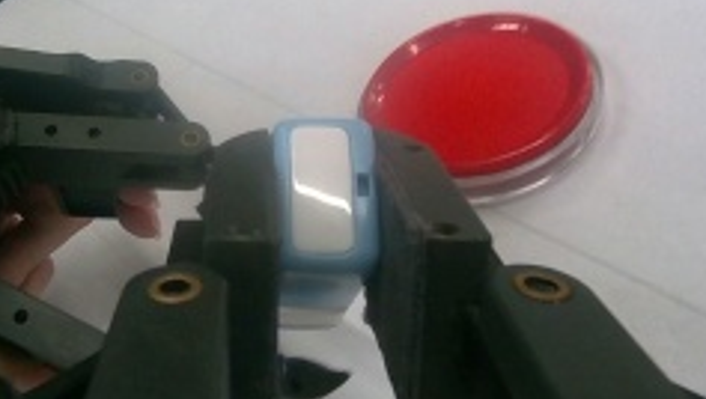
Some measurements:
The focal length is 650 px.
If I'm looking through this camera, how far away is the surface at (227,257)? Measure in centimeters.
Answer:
7.4 centimeters
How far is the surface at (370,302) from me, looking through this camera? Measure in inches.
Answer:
3.7 inches
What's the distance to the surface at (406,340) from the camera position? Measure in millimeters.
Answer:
81 millimeters
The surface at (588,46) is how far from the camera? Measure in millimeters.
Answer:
242 millimeters
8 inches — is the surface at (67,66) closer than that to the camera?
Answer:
Yes
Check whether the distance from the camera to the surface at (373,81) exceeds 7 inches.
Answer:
Yes
